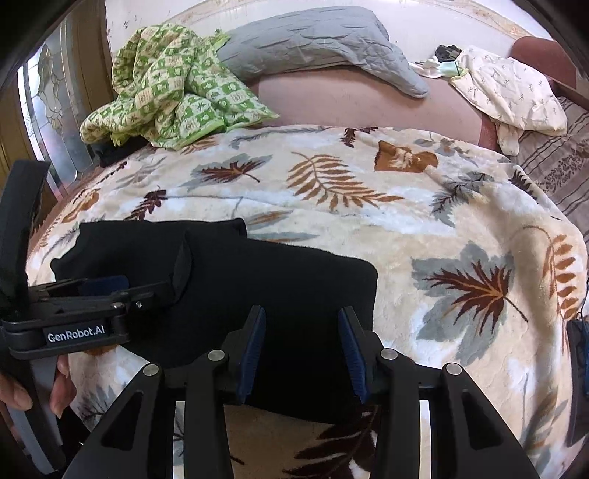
How far away from the viewer does the spot at (367, 350) sit in mm?
80
Locate the green checked quilt with one point. (Use 'can't see it' if it's out of view.)
(173, 85)
